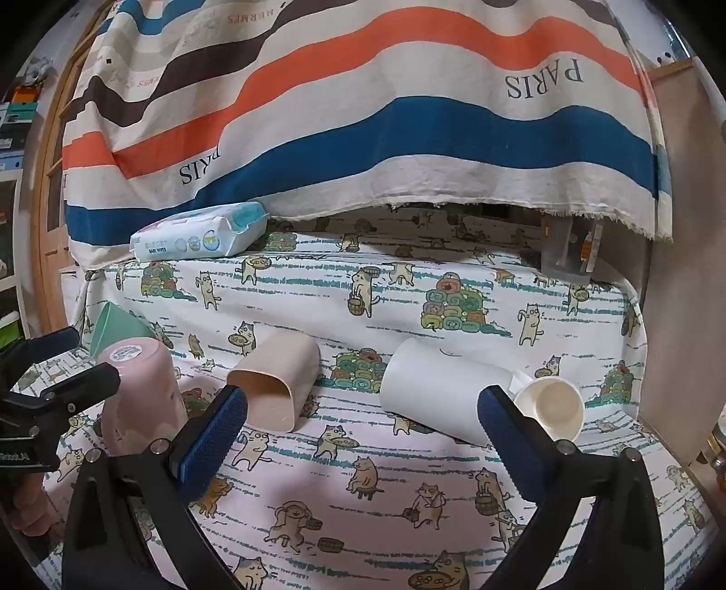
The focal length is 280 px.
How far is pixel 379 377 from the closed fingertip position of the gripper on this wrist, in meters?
0.208

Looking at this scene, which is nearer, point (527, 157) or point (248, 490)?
point (248, 490)

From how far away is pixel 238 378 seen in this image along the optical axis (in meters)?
0.242

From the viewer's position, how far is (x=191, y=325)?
32.9 centimetres

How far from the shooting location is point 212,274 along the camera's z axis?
0.307 meters

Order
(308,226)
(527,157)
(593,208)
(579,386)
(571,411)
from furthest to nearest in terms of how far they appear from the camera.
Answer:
(308,226) > (579,386) > (527,157) > (571,411) > (593,208)

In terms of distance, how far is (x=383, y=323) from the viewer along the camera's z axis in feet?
0.984

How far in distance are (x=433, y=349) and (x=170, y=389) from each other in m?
0.248

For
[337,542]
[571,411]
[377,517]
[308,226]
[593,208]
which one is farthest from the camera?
[308,226]

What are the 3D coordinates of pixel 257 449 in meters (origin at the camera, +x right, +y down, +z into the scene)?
(-0.095, 0.130, 0.217)

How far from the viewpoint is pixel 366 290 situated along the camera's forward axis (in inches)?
11.47

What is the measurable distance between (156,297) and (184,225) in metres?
0.113

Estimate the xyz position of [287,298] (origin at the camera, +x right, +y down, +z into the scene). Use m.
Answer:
(-0.084, -0.008, 0.305)

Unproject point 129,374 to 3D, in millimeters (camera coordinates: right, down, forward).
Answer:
(-184, 54, 158)

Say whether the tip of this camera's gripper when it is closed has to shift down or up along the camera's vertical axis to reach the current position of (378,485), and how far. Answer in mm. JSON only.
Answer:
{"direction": "down", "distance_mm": 107}

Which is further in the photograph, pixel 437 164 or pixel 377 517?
pixel 437 164

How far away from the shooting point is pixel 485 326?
0.290 m

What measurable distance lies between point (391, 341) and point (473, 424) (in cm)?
13.2

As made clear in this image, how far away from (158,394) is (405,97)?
1.148 ft

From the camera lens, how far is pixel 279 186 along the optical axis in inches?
13.41

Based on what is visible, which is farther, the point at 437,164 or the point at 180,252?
the point at 180,252

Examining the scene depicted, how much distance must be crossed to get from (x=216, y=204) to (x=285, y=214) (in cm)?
13.5

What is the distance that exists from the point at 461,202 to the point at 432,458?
0.242 meters

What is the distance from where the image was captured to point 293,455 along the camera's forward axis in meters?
0.215

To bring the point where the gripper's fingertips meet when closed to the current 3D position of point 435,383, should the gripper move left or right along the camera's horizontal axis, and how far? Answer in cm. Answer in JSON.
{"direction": "right", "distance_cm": 6.3}

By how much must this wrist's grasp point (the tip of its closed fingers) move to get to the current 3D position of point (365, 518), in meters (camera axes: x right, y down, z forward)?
(0.001, 0.116, 0.028)

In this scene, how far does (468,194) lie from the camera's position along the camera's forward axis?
0.248m
